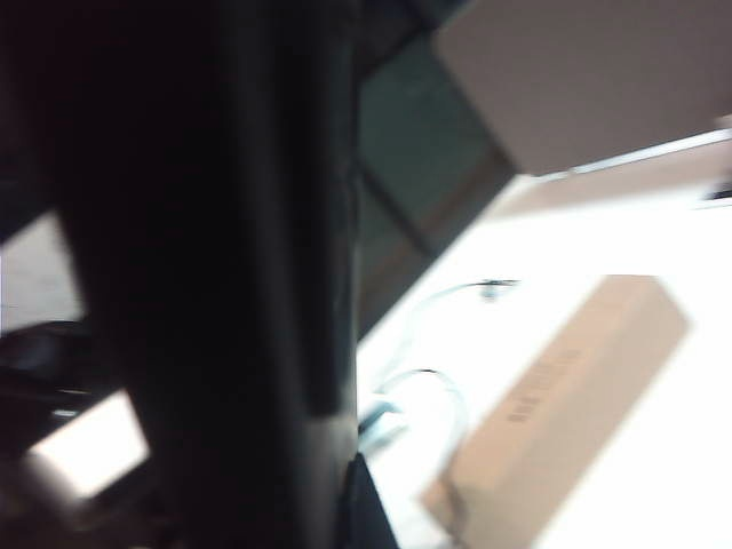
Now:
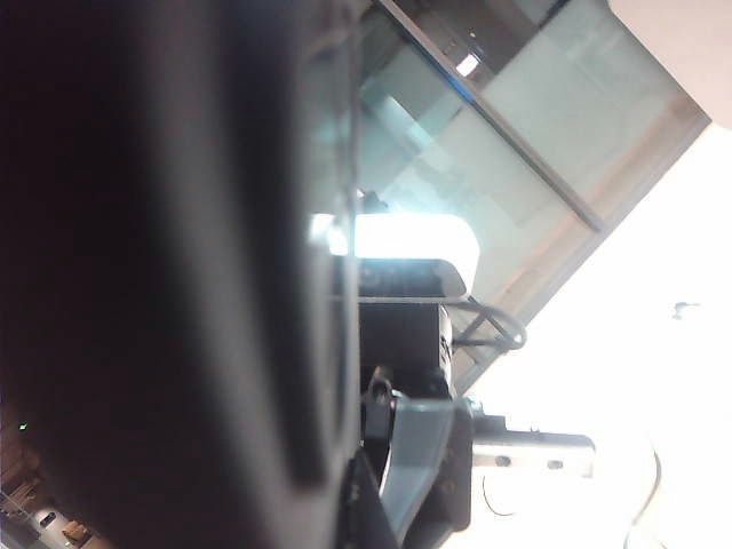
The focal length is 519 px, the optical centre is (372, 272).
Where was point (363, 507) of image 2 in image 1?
on the gripper
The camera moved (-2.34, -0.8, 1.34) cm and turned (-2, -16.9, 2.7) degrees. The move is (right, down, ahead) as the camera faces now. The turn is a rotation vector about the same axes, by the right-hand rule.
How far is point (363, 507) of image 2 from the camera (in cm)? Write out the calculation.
In image 1: it moves with the camera, so can't triangulate
Estimated depth ≈ 8.2 cm
